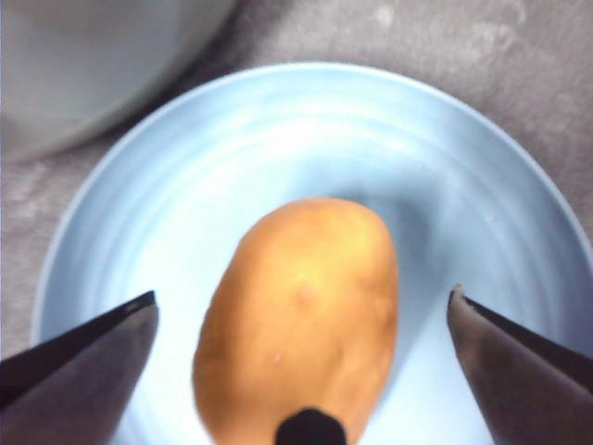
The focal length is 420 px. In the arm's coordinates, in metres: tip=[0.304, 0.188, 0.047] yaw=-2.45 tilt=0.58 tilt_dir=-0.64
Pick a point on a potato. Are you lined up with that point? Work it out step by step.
Potato: at (301, 316)
Spot straight below the gripper: (303, 301)
Gap right in the picture ≈ 0.002 m
Gap up in the picture ≈ -0.004 m
Picture right, in the arm's axes = (cos(yaw), sin(yaw)) = (cos(-2.45), sin(-2.45)) = (-0.770, -0.638)
Picture up, in the arm's axes = (-sin(yaw), cos(yaw)) = (0.638, -0.770)
Move = gap right × picture right + gap up × picture up = 0.002 × (-0.770, -0.638) + (-0.004) × (0.638, -0.770) = (-0.004, 0.002) m
New position = tip + move = (0.304, 0.188) + (-0.004, 0.002) = (0.300, 0.190) m
Length of the move = √((-0.004)² + 0.002²) = 0.004 m
Lined up (within 0.02 m)? 0.004 < 0.02, so yes
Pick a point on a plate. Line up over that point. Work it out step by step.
Plate: at (279, 130)
Spot straight below the gripper: (303, 301)
Gap right in the picture ≈ -0.015 m
Gap up in the picture ≈ 0.068 m
Picture right, in the arm's axes = (cos(yaw), sin(yaw)) = (cos(-2.45), sin(-2.45)) = (-0.770, -0.638)
Picture up, in the arm's axes = (-sin(yaw), cos(yaw)) = (0.638, -0.770)
Move = gap right × picture right + gap up × picture up = -0.015 × (-0.770, -0.638) + 0.068 × (0.638, -0.770) = (0.055, -0.043) m
New position = tip + move = (0.304, 0.188) + (0.055, -0.043) = (0.359, 0.145) m
Length of the move = √(0.055² + (-0.043)²) = 0.070 m
Lined up already (within 0.02 m)? 0.070 ≥ 0.02, so no
